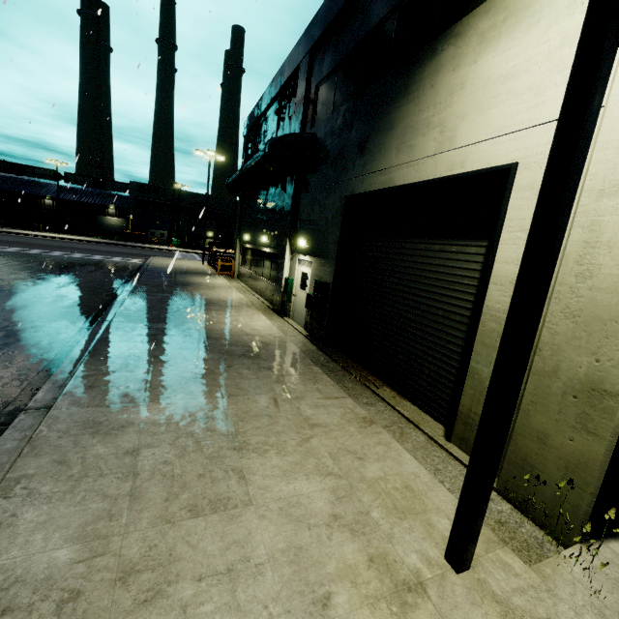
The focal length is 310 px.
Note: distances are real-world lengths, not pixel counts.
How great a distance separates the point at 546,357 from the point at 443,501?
7.28 ft

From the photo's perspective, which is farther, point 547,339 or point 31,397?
point 31,397

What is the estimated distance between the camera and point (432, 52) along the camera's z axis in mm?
6098

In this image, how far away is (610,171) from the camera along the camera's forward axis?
337cm

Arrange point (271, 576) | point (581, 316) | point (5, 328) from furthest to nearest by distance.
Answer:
point (5, 328) → point (581, 316) → point (271, 576)

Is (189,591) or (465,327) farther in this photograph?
(465,327)

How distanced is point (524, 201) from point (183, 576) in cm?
588

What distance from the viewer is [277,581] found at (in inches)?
106

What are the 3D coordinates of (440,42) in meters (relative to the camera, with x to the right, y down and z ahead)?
(2.51, -5.12, 5.93)

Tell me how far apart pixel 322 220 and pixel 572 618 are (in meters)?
9.67

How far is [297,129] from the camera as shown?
1221cm

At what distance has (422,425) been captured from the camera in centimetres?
581

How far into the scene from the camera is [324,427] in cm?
514

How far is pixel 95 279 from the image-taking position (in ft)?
54.8

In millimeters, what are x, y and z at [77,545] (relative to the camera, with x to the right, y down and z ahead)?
(-2086, 2121, 2787)

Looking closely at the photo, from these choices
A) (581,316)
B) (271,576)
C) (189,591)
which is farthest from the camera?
(581,316)

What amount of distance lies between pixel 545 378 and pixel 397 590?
293 centimetres

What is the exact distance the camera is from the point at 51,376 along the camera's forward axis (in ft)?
18.2

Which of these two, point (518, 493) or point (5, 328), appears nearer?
point (518, 493)

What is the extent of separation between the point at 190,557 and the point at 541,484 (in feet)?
13.5

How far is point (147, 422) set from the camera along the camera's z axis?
4.67 meters

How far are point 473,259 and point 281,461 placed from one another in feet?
14.9

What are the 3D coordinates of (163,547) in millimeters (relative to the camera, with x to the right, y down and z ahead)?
(-1346, 2204, 2861)
